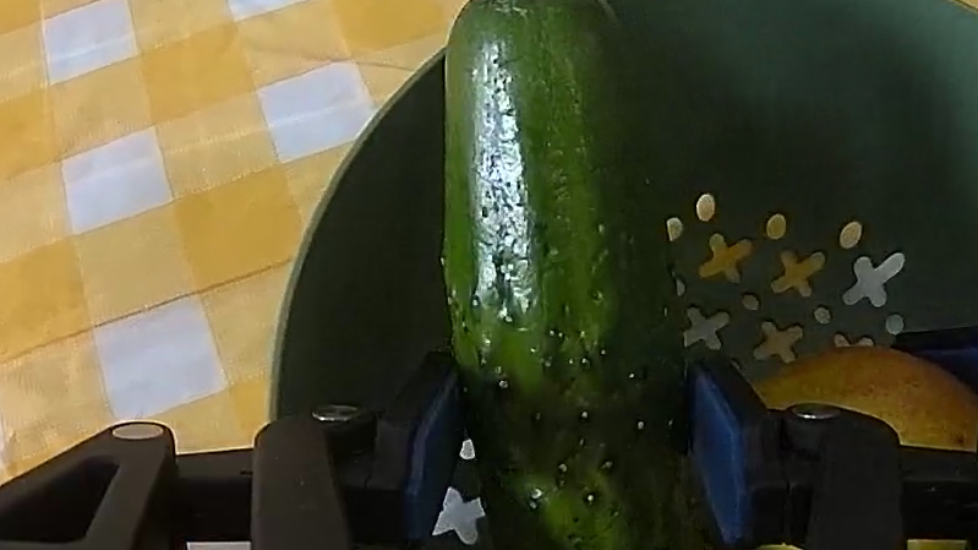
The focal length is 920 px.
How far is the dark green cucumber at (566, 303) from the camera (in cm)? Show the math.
True size: about 3.5 cm
Opposite edges: (448, 321), (674, 287)
Size in the image = sqrt((674 - 448)^2 + (321 - 287)^2) = 229 px
Distance from the camera = focal length * true size / size in the image = 920 * 3.5 / 229 = 14.1 cm
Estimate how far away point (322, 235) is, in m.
0.147
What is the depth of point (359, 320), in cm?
15.5
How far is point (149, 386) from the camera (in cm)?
20.5
